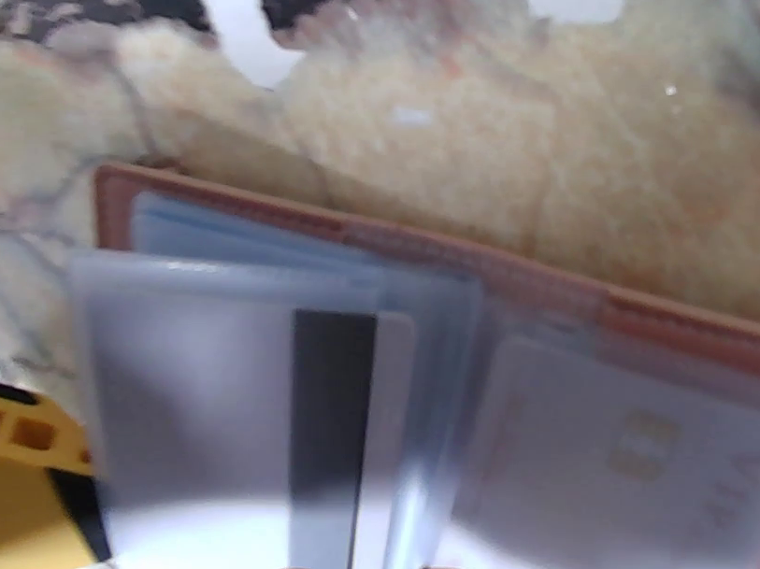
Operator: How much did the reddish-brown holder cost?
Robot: I can't tell what it cost from the photo.
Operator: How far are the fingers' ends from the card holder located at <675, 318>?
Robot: 56 millimeters
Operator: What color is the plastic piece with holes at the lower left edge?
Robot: Yellow
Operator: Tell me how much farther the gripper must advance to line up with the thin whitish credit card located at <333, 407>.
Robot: 18 millimeters
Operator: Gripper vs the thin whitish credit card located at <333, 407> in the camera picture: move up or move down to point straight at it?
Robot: up
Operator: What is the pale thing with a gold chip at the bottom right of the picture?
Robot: A chip card
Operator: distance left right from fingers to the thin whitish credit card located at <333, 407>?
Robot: left: 9 millimeters
